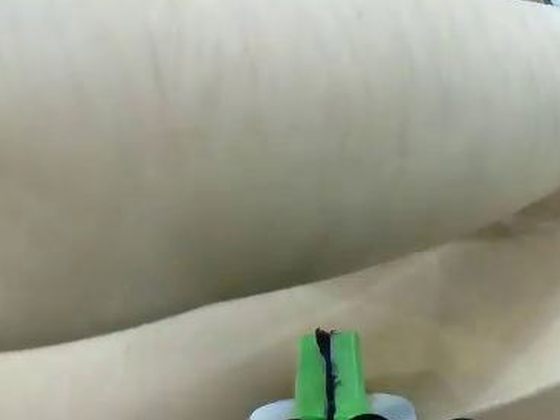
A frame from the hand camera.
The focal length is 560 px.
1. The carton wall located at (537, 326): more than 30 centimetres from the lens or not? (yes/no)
no
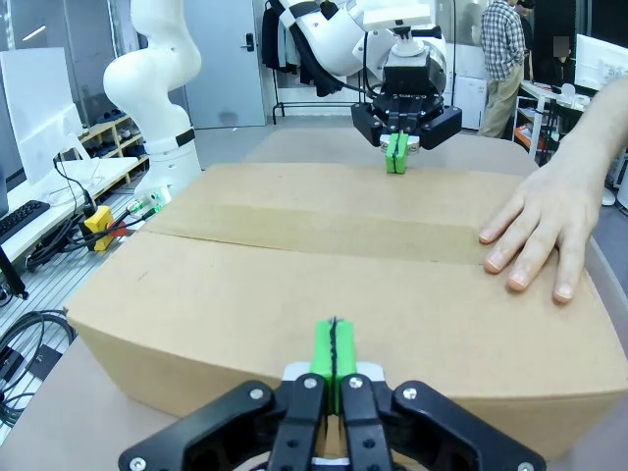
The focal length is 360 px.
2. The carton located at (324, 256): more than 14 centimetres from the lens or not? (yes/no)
yes
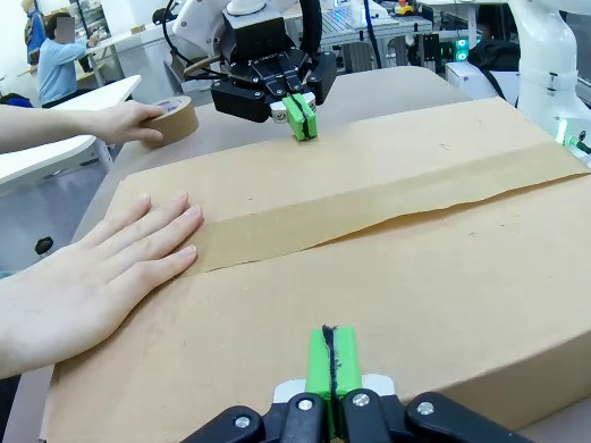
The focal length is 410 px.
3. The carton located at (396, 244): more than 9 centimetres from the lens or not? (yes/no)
yes
